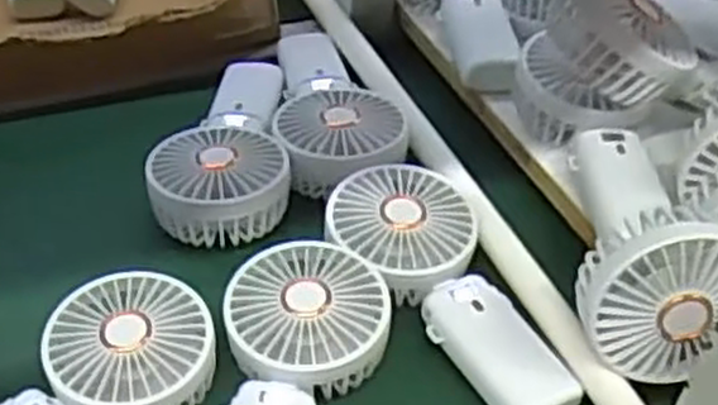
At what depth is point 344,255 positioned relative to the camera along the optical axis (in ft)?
1.76

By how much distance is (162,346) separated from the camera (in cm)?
48.7

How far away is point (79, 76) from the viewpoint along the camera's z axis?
68.9 cm

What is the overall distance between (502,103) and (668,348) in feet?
0.77

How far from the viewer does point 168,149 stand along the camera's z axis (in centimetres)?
59.2

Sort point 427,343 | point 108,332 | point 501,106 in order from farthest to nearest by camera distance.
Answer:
point 501,106 > point 427,343 > point 108,332

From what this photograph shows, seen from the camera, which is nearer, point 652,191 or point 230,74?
point 652,191

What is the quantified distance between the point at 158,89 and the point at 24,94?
105mm

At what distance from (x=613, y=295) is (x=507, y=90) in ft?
0.71

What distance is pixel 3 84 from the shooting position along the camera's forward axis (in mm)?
669

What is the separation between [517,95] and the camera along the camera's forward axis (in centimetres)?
65.0

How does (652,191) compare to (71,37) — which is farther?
(71,37)

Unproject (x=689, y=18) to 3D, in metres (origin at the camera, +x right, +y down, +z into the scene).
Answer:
(0.217, -0.121, 0.671)

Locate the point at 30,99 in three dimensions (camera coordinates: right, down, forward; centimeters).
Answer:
(-23.8, -7.5, 68.8)

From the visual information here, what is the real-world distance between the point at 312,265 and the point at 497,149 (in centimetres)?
19.1

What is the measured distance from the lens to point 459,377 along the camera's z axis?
529 millimetres

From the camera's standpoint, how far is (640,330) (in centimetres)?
49.0

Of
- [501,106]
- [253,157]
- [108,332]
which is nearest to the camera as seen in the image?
[108,332]

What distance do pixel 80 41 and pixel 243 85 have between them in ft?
0.39

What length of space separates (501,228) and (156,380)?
22.2cm

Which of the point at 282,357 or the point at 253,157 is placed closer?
the point at 282,357

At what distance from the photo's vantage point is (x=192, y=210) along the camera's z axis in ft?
1.88

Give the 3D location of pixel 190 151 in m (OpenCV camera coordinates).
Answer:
(-0.104, -0.032, 0.593)
